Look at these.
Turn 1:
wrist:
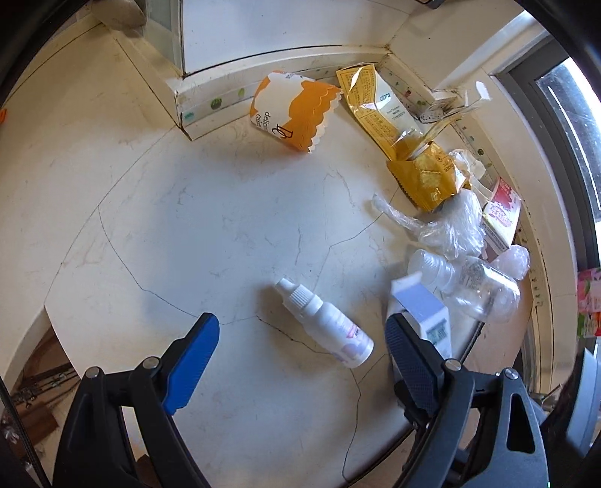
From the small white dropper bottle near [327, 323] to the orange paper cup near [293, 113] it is 13.2 cm.
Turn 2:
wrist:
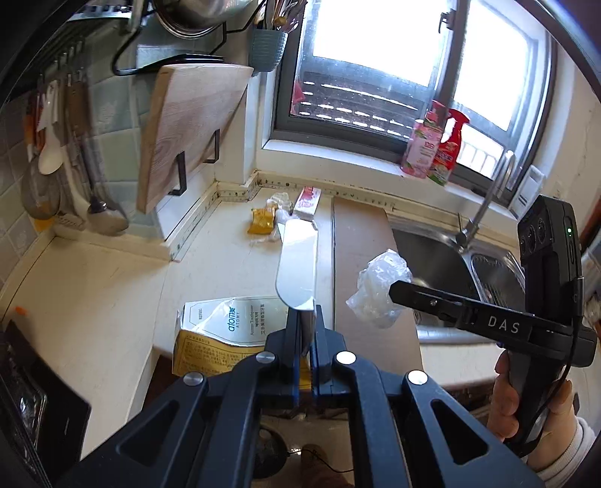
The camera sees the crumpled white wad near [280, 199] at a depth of 58.9 cm.
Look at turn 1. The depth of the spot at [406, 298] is 14.6 cm.
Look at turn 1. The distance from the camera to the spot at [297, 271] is 15.6 cm.
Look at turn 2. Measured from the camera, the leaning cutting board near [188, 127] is 28.8 cm away.
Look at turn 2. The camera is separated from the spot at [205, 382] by 6.6 cm.
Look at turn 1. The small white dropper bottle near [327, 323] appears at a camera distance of 13.0 cm.
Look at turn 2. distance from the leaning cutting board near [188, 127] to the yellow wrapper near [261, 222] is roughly 26.9 cm
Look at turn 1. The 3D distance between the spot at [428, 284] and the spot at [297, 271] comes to 10.3 cm.
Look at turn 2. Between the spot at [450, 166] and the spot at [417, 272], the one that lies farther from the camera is the spot at [417, 272].
